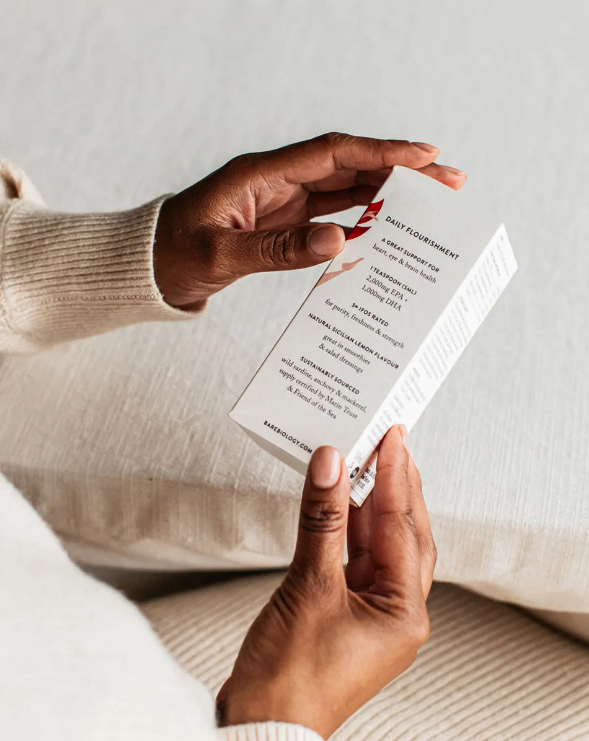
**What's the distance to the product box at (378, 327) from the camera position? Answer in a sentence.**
The distance from the camera to the product box at (378, 327) is 43.1 cm.

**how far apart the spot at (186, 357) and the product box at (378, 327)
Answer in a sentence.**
Between the spot at (186, 357) and the product box at (378, 327), the distance is 17.6 cm.

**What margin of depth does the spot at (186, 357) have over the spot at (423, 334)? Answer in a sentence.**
Depth-wise, the spot at (186, 357) exceeds the spot at (423, 334) by 15.3 cm.

